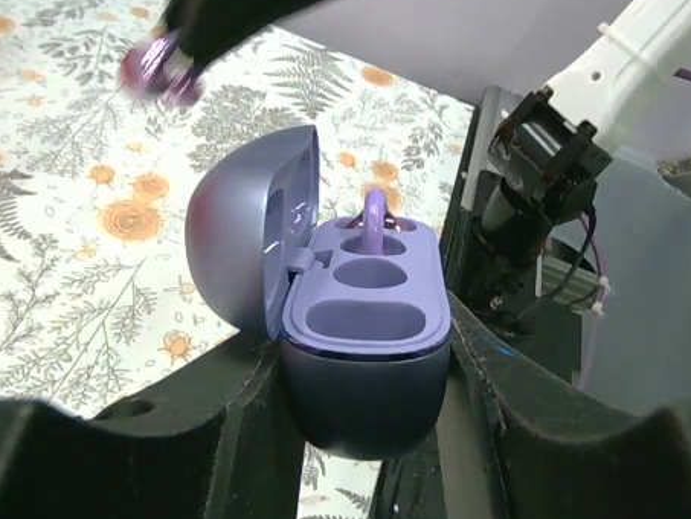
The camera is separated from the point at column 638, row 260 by 60 centimetres.
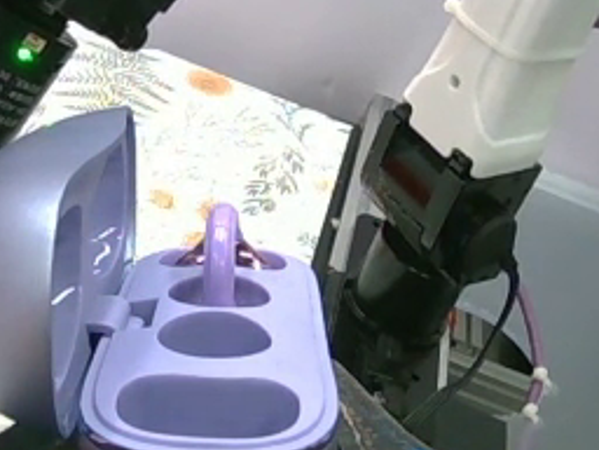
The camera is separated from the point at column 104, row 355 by 10 centimetres.
